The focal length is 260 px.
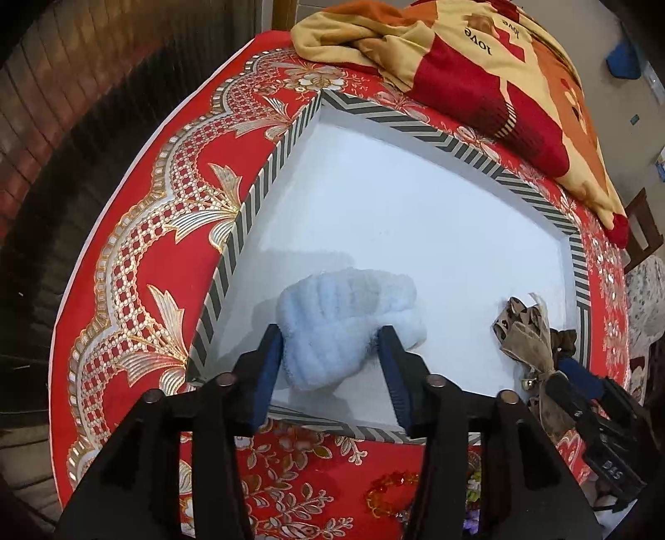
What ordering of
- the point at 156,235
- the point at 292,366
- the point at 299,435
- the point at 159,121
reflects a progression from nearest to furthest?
the point at 292,366 < the point at 299,435 < the point at 156,235 < the point at 159,121

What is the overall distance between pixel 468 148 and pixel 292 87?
0.189 meters

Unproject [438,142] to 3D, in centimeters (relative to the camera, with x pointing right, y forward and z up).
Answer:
(9.6, 19.1, 11.5)

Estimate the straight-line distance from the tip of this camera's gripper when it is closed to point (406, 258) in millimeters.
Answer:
83

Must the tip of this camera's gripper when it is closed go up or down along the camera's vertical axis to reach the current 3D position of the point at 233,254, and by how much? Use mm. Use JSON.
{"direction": "up", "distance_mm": 44}

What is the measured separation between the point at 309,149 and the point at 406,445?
0.230 m

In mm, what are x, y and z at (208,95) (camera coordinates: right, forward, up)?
(-129, 204, 190)

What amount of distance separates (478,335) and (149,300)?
234mm

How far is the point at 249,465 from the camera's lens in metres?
0.117

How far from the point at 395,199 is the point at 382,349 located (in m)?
0.124

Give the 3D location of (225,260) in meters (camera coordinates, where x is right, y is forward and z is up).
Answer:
(-0.051, 0.118, 0.006)

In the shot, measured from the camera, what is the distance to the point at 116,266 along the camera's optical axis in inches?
5.44

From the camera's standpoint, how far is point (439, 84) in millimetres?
222

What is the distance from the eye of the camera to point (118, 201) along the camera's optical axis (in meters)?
0.153

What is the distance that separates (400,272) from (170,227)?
16.4 centimetres

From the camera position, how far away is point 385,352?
0.103 meters

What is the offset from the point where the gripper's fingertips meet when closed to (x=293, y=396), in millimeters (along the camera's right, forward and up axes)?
(-20, 3, -36)

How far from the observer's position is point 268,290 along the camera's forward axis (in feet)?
0.494

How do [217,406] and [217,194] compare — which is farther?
[217,194]

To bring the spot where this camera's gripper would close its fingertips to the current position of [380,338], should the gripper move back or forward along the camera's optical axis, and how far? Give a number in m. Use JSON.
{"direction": "back", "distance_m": 0.019}

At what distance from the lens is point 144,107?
0.769 ft

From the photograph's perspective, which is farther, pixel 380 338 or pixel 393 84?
pixel 393 84

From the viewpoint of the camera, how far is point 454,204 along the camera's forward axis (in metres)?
0.200

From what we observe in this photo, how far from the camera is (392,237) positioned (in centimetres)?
17.7

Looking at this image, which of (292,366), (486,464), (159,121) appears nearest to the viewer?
(486,464)
